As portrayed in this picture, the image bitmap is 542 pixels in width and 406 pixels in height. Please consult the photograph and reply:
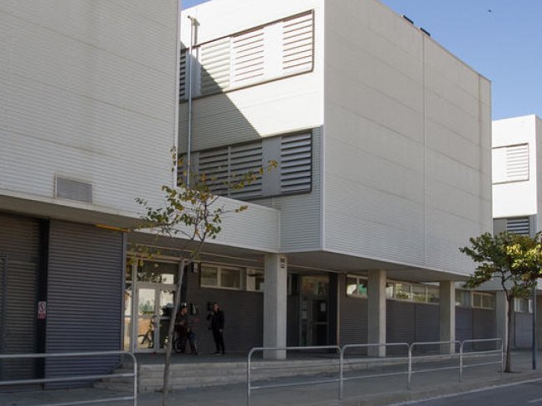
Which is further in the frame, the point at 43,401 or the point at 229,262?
the point at 229,262

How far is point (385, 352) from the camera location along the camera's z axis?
27897mm

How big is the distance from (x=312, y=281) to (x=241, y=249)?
8.43 metres

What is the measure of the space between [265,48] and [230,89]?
1.74 meters

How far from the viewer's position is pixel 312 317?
2949 centimetres

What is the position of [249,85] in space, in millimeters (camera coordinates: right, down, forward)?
(-679, -3605, 24227)

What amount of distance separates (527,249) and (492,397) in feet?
26.1

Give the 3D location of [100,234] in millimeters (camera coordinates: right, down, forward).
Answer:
(-3763, 700, 17076)

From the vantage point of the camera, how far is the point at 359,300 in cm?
3085

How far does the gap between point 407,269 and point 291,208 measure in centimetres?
691

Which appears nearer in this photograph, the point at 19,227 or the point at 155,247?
the point at 19,227

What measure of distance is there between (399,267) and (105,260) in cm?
1289

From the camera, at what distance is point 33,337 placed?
620 inches

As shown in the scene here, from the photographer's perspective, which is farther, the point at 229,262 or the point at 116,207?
the point at 229,262

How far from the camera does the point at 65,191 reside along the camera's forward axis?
49.3 feet

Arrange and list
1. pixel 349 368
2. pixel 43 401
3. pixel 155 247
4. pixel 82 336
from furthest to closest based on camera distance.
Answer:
pixel 349 368 > pixel 155 247 > pixel 82 336 > pixel 43 401

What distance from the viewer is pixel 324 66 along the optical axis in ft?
73.5

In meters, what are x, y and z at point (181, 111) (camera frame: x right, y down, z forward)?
(-2.99, -3.04, 26.04)

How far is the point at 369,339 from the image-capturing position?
27.2m

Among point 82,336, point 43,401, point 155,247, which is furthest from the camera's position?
point 155,247

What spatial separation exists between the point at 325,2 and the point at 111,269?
10.4m

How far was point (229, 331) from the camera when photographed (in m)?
25.4

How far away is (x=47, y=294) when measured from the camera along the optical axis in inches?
622
